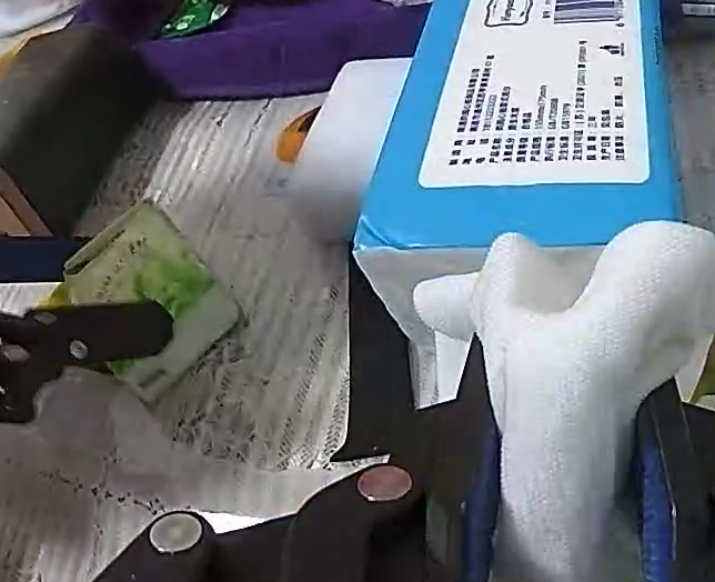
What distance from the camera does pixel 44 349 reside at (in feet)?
0.622

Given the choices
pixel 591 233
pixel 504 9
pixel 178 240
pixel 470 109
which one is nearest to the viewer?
pixel 591 233

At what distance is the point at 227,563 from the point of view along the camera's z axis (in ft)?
0.260

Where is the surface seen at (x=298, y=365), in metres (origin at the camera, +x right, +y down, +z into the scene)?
(-0.021, 0.026, 0.240)

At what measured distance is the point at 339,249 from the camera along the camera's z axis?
267 millimetres

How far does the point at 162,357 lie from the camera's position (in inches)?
9.62

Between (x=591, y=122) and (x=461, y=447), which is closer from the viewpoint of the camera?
(x=461, y=447)

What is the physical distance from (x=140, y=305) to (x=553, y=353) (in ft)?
0.544

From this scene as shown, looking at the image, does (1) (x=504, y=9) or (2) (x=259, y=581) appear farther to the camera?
(1) (x=504, y=9)

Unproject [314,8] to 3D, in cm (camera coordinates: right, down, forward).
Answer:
(-3.2, -16.7, 39.0)

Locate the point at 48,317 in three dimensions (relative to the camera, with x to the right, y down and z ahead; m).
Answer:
(-0.097, 0.011, 0.197)

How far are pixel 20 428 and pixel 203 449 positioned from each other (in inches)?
3.94

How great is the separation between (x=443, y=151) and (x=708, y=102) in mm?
134

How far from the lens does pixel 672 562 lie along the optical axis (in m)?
0.066

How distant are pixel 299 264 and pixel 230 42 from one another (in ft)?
0.447

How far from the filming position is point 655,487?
0.256 ft

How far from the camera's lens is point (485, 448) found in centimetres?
9.1

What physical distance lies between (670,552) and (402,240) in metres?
0.124

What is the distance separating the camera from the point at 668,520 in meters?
0.071

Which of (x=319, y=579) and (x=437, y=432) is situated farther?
(x=437, y=432)

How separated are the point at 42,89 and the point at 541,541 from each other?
12.62 inches

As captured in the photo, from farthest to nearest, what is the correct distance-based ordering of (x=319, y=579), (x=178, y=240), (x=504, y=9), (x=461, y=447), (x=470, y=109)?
(x=178, y=240) > (x=504, y=9) > (x=470, y=109) > (x=461, y=447) > (x=319, y=579)

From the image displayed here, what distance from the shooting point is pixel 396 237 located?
183 millimetres
